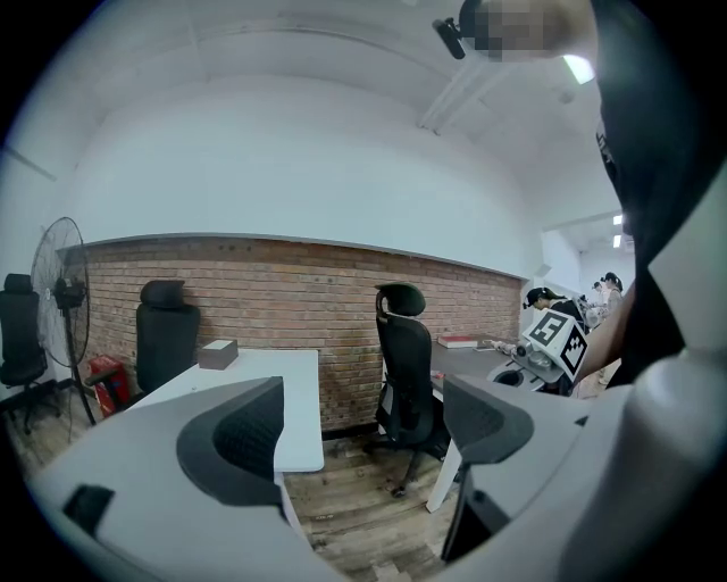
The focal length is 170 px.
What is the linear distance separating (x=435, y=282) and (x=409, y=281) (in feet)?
0.888

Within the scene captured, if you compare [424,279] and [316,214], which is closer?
[316,214]

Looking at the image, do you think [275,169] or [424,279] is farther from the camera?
[424,279]

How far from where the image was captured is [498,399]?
1.94 inches

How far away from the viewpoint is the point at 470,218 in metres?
1.415

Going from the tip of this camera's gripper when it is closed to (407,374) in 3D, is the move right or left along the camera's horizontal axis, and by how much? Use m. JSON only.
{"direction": "right", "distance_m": 0.184}

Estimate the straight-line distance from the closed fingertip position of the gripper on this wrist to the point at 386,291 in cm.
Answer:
72.6

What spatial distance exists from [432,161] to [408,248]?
3.093ft

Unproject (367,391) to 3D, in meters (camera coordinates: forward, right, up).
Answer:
(1.212, 0.009, -0.753)

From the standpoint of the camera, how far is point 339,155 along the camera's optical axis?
1026 millimetres

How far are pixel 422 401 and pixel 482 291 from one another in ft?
4.849

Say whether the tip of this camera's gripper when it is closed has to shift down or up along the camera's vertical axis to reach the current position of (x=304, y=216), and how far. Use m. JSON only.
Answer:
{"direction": "up", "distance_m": 0.522}

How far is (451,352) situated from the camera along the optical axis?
1068mm

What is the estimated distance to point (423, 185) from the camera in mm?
1243

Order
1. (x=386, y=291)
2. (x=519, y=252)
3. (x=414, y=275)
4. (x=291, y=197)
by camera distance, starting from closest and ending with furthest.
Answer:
(x=386, y=291) < (x=291, y=197) < (x=414, y=275) < (x=519, y=252)

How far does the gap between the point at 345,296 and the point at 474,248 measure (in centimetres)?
124.6

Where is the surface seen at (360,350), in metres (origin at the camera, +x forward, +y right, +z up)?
(1.200, -0.041, -0.413)

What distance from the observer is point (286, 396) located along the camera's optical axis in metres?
0.516

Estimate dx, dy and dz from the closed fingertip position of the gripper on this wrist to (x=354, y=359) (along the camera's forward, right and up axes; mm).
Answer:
(1074, -89, -423)

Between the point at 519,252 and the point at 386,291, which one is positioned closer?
the point at 386,291

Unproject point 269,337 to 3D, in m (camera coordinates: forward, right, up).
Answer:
(1.004, -0.621, -0.281)

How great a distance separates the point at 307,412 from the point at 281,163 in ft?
4.463

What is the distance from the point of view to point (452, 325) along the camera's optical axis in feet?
4.884

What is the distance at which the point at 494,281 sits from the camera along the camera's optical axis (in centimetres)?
172.9

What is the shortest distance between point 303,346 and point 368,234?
850 mm

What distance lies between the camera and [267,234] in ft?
2.940

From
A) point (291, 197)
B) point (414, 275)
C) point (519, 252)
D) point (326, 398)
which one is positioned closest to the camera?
point (291, 197)
